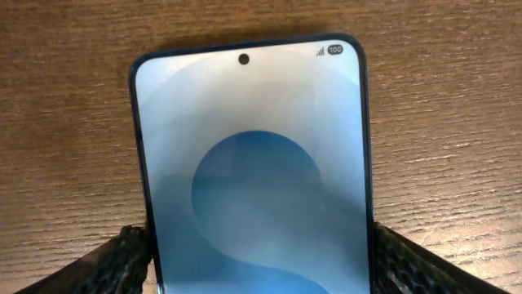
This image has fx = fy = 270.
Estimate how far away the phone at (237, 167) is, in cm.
8.4
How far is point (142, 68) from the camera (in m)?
0.08
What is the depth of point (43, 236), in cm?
10.1
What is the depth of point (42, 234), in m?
0.10
